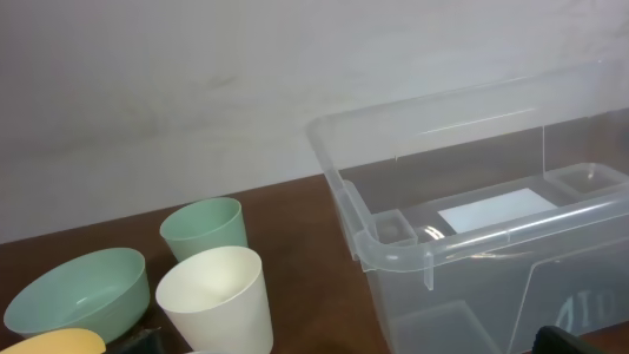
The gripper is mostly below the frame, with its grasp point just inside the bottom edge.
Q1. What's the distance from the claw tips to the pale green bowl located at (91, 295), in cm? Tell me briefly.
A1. Around 43.2 centimetres to the pale green bowl located at (91, 295).

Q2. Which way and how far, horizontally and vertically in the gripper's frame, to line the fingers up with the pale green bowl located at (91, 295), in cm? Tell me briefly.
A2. Go 28.6 centimetres left and 19.1 centimetres down.

